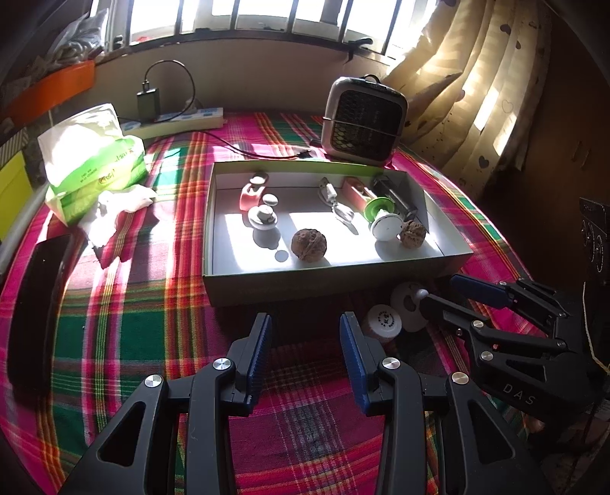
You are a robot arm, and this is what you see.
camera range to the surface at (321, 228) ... 224mm
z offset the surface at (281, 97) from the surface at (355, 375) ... 426mm
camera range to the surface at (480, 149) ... 635mm
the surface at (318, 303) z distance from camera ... 173mm
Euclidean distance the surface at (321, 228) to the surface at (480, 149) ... 865mm
